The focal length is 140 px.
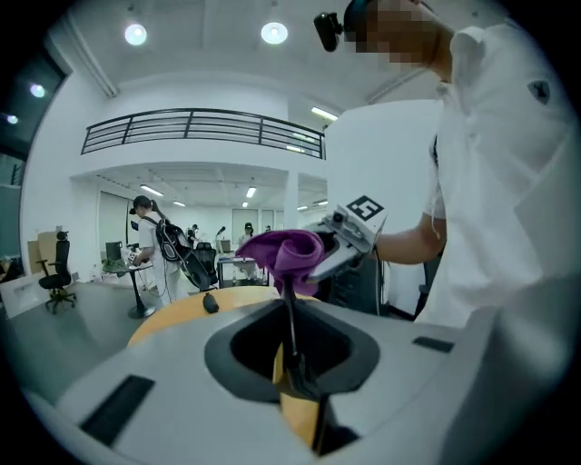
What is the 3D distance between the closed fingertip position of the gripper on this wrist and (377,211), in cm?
21.0

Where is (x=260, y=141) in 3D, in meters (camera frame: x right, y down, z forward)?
(-0.599, -1.915, 2.540)

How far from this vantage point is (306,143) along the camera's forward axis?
300.7 cm

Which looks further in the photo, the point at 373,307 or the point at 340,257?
the point at 373,307

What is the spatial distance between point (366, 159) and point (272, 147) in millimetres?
1791

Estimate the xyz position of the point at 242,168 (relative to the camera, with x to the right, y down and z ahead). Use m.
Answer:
(-0.898, -1.254, 2.475)

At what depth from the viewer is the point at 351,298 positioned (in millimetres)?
1384

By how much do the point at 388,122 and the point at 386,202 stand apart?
1298 millimetres

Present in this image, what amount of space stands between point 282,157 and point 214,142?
1.354m

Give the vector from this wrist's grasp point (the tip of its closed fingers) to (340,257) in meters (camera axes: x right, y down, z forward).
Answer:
(0.074, -0.014, 0.094)

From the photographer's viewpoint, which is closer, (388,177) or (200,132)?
(388,177)

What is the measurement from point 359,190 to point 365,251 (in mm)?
2409

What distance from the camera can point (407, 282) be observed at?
4.545 feet

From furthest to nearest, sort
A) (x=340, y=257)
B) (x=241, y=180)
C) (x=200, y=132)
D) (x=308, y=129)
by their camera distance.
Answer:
1. (x=241, y=180)
2. (x=308, y=129)
3. (x=200, y=132)
4. (x=340, y=257)

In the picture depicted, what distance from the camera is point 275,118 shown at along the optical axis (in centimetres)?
261.0

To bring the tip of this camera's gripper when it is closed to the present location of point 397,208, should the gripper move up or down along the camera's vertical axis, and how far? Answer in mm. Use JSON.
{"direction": "up", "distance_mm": 384}

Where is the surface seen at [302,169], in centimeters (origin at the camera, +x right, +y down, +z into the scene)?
(30.2, -134.6, 276.8)

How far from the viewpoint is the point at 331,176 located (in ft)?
9.327

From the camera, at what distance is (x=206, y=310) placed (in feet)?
1.951

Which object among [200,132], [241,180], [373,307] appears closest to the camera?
[373,307]

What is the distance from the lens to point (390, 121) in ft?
4.750

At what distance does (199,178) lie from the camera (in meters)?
3.107

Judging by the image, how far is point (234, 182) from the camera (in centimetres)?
360.7

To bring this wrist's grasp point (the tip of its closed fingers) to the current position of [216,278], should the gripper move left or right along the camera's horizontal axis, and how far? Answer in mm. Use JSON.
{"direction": "left", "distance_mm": 1555}

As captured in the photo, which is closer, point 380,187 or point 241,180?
point 380,187

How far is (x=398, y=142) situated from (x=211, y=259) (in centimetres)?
397.7

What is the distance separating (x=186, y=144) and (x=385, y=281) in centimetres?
375.2
